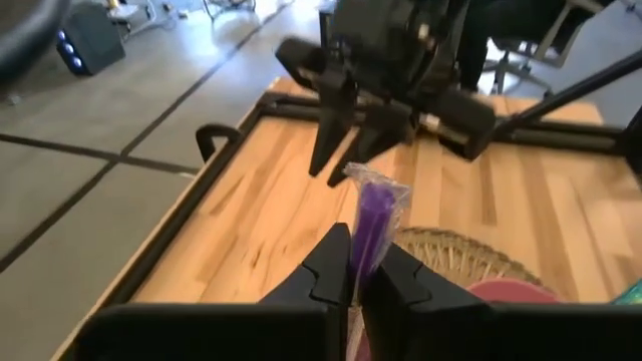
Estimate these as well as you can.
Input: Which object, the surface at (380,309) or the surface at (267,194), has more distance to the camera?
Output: The surface at (267,194)
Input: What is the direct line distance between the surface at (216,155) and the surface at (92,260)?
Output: 1.349 metres
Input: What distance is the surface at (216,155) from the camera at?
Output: 0.659 metres
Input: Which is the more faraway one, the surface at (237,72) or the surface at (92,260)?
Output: The surface at (237,72)
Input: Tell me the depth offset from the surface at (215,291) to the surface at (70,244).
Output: 1.183 metres
